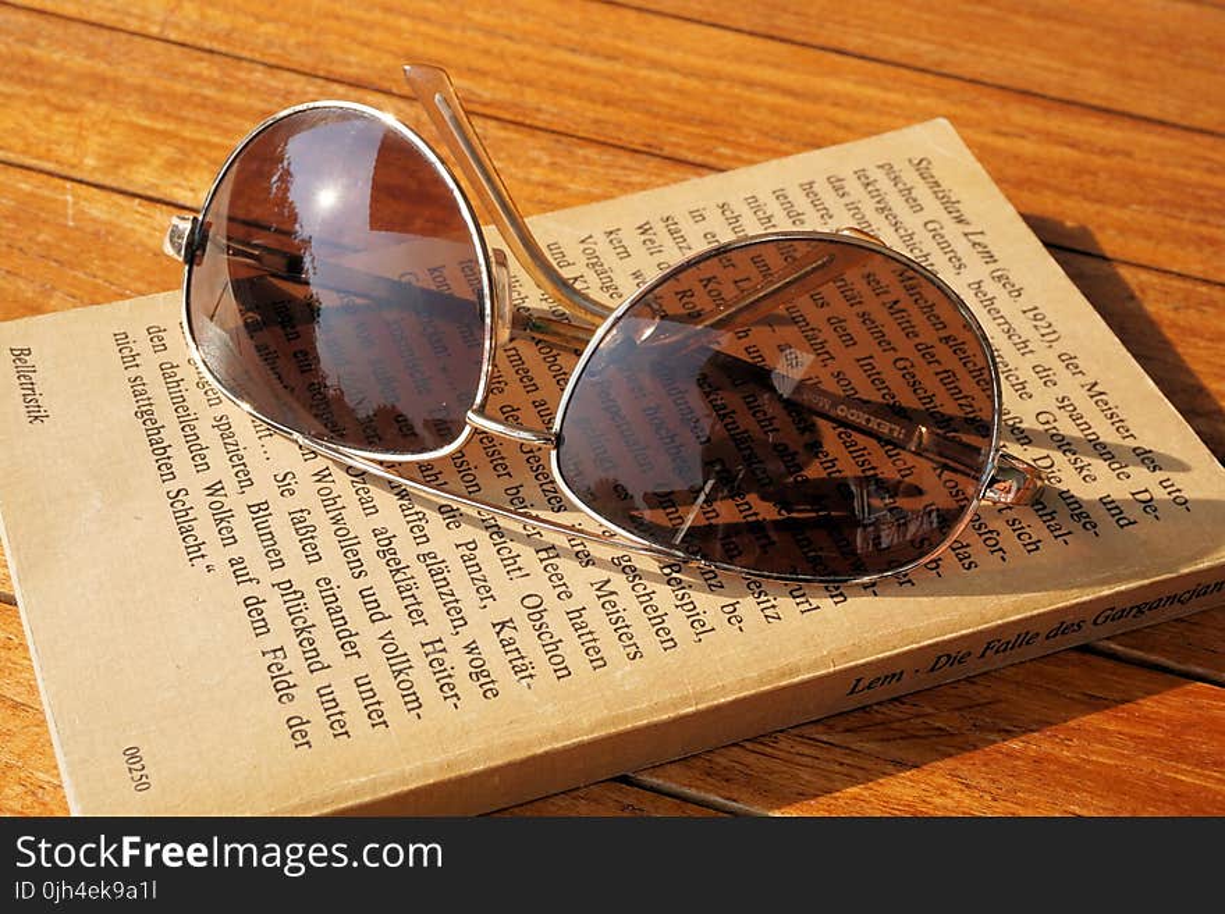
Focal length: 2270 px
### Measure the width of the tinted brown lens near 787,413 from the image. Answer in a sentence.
A grasp on the tinted brown lens near 787,413 requires a jaw opening of about 2.4 in.

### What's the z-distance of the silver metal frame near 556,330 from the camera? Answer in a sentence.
Judging by eye, the silver metal frame near 556,330 is 13.6 in from the camera.

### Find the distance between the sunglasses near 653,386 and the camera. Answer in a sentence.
The picture puts the sunglasses near 653,386 at a depth of 12.6 in.

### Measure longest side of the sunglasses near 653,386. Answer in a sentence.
Judging from the image, the sunglasses near 653,386 are about 5.1 in long.

